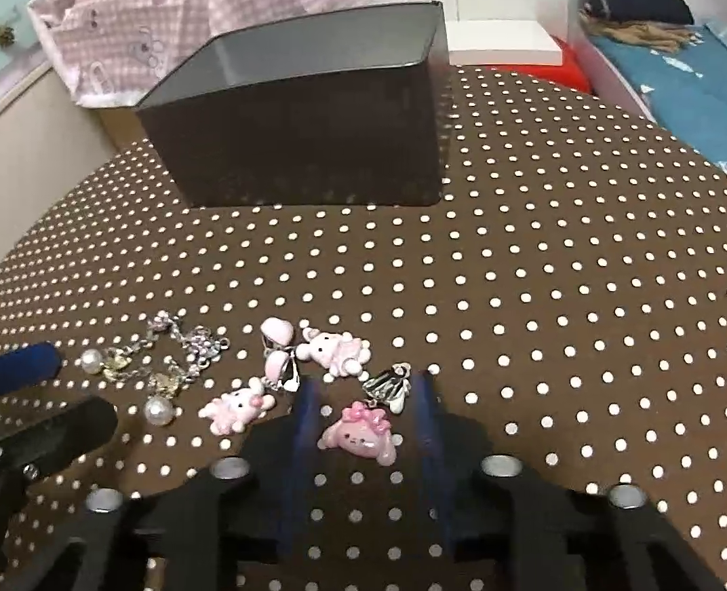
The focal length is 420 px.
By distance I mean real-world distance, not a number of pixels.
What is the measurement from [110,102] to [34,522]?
0.87m

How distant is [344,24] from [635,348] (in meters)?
0.21

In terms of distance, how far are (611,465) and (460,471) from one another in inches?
2.62

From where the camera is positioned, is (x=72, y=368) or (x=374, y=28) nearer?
(x=72, y=368)

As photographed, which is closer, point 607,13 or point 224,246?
point 224,246

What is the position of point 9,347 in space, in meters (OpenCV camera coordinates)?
(-0.219, 0.033, 0.191)

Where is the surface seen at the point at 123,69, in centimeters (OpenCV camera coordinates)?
(-48.8, -45.8, 66.2)

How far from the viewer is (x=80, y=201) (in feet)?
0.88

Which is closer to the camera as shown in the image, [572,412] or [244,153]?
[572,412]

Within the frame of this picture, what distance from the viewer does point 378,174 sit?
178 millimetres

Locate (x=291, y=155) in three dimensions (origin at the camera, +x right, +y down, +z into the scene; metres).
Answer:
(-0.032, -0.062, 0.177)

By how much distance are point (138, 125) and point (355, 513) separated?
0.98m

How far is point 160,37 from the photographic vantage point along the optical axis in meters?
0.59

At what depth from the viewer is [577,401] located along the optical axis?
4.78 inches

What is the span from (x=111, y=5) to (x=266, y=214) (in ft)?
2.45

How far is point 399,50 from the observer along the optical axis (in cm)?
20.2

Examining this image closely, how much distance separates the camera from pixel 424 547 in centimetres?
10.5

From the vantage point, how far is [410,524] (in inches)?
4.34

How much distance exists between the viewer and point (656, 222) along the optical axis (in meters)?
0.16

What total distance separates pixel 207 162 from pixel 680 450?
23.3 cm

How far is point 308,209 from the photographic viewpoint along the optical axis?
0.658 feet

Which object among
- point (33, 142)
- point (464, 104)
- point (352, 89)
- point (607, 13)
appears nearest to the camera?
point (352, 89)

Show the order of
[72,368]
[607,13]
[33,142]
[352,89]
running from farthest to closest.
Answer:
[607,13] → [33,142] → [72,368] → [352,89]
